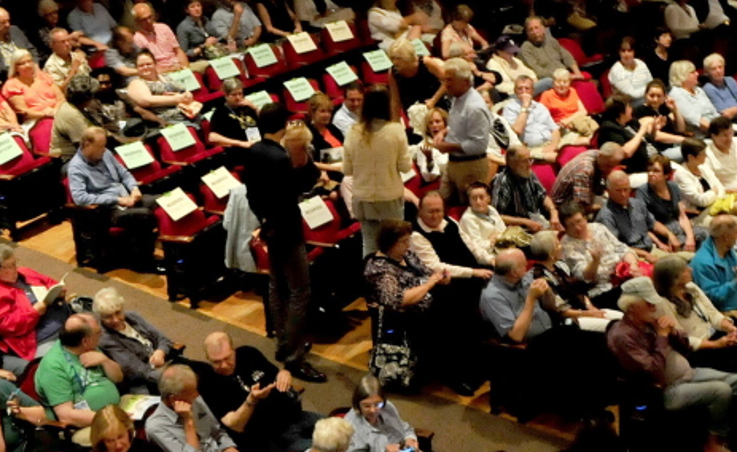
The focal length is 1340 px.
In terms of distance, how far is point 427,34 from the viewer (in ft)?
37.4

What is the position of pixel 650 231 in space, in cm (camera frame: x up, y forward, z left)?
(-4, 807, -164)

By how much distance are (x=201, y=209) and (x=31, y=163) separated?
1.34 metres

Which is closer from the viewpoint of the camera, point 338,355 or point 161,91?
point 338,355

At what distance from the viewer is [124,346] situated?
19.7ft

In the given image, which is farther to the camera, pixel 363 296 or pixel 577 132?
pixel 577 132

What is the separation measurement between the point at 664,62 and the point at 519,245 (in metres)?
4.45

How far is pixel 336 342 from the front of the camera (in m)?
7.35

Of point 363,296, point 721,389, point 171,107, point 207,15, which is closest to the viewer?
point 721,389

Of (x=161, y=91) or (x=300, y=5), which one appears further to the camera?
(x=300, y=5)

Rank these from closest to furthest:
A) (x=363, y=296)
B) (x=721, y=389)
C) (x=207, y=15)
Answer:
(x=721, y=389), (x=363, y=296), (x=207, y=15)

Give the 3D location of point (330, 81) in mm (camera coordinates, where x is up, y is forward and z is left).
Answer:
(1085, 10225, 295)

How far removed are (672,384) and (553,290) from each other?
0.81m

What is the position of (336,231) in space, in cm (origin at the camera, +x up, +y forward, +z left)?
(-3, 763, 18)

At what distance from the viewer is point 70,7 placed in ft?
35.6

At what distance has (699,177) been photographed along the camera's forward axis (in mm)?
8759

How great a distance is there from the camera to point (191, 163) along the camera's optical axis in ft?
27.8

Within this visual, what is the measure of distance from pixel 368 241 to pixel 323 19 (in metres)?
5.17

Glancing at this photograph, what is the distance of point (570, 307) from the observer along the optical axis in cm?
683

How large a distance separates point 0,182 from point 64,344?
2.73 metres

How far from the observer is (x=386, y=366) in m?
6.79

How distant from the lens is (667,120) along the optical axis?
9.79 metres

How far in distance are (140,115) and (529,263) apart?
3.44m
